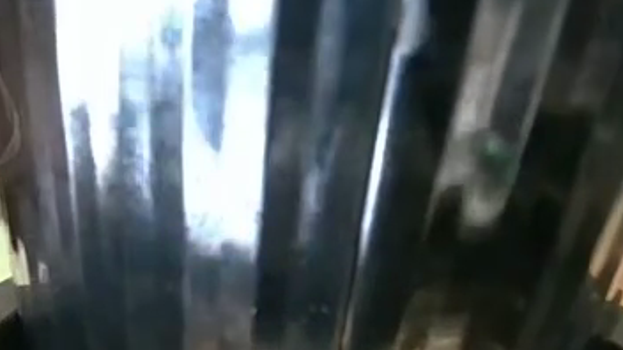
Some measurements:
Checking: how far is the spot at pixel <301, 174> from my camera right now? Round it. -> about 5 cm
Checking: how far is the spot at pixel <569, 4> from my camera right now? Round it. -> about 5 cm
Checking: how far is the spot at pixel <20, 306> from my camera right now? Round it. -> about 7 cm
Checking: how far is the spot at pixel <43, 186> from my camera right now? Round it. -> about 6 cm
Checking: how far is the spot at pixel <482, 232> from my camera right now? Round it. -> about 6 cm
